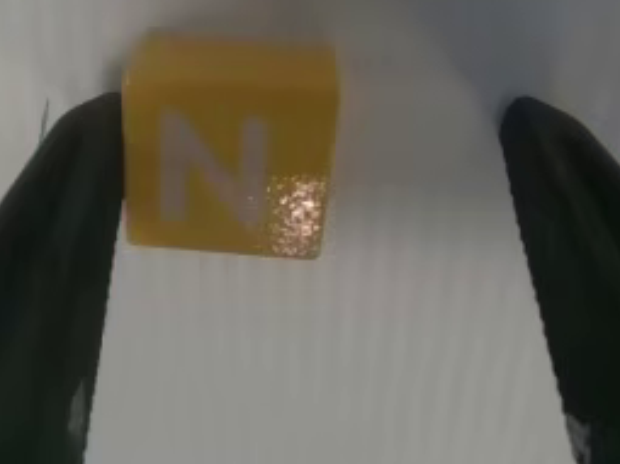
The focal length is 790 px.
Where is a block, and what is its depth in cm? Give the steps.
Position in the image: (227, 100)
Opposite edges: (219, 250), (235, 41)
Size in the image = sqrt((235 - 219)^2 + (250 - 41)^2) = 210 px
Real size: about 3.4 cm
Distance = focal length * real size / size in the image = 790 * 3.4 / 210 = 12.8 cm
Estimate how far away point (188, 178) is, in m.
0.12
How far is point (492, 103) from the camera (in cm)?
12.2
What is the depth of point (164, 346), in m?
0.15
